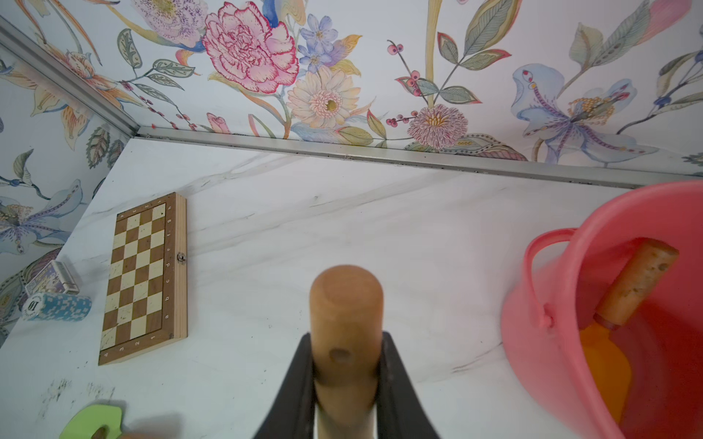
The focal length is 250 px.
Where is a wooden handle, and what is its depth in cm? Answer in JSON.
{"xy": [345, 291], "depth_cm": 7.1}
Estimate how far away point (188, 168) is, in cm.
51.3
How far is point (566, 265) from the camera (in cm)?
16.8
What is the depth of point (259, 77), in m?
0.402
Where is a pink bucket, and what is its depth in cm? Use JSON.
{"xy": [550, 305], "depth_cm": 17.0}
